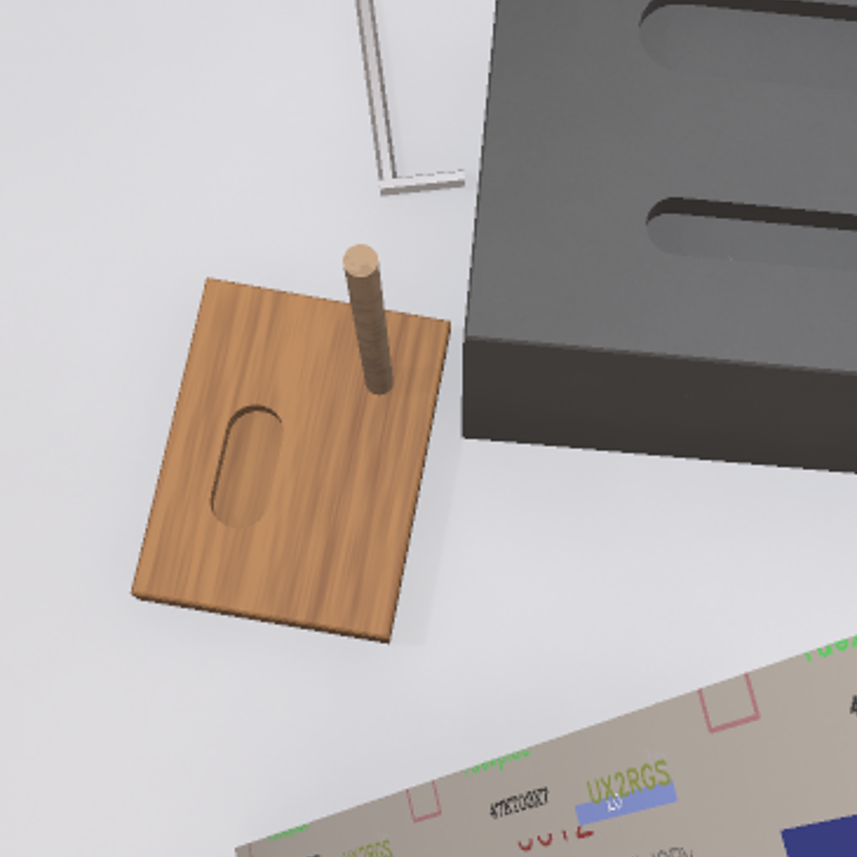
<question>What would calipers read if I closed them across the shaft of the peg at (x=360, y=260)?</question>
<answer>Approximately 0.6 cm.</answer>
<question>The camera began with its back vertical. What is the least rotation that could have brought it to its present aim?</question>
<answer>Approximately 75 degrees.</answer>
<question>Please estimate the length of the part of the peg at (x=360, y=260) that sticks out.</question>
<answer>Approximately 6.5 cm.</answer>
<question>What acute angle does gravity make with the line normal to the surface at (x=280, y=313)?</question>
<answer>Approximately 0 degrees.</answer>
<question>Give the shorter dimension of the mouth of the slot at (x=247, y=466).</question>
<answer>Approximately 1.1 cm.</answer>
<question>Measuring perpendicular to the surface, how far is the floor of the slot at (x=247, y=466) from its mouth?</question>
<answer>Approximately 0.4 cm.</answer>
